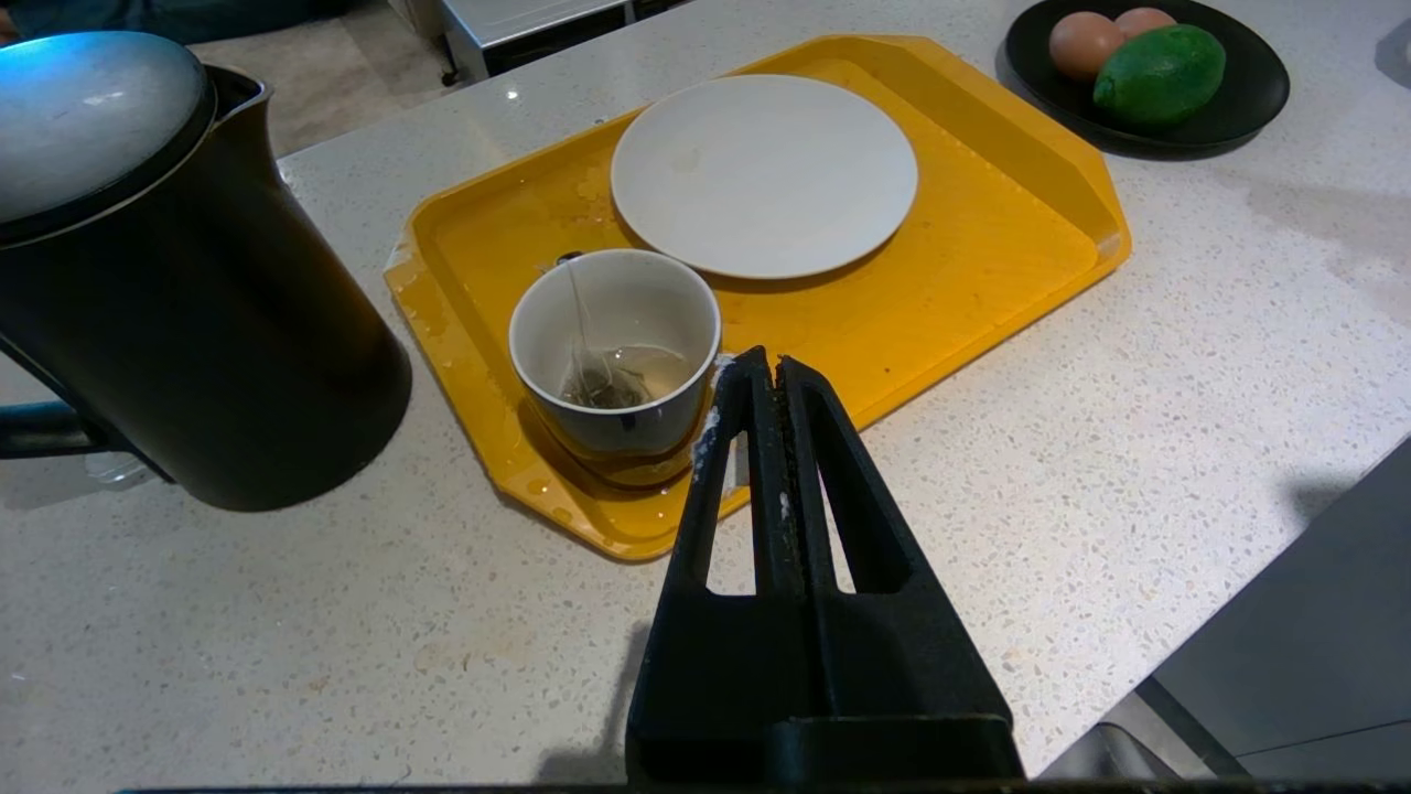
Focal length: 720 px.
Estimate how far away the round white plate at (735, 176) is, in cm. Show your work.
Real span ≈ 20.2 cm
Opposite edges: (611, 176), (917, 176)
Span in pixels = 917 − 611 = 306 px
Distance = focal length × real span ÷ span in pixels = 720 × 20.2 ÷ 306 = 47.5 cm
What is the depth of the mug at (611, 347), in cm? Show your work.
Real span ≈ 9.9 cm
Opposite edges: (582, 462), (636, 249)
Span in pixels = √((636 − 582)² + (462 − 249)²) = 220 px
Distance = focal length × real span ÷ span in pixels = 720 × 9.9 ÷ 220 = 32.4 cm
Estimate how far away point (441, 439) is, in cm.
38.9
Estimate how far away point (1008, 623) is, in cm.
32.9
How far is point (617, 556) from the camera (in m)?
0.350
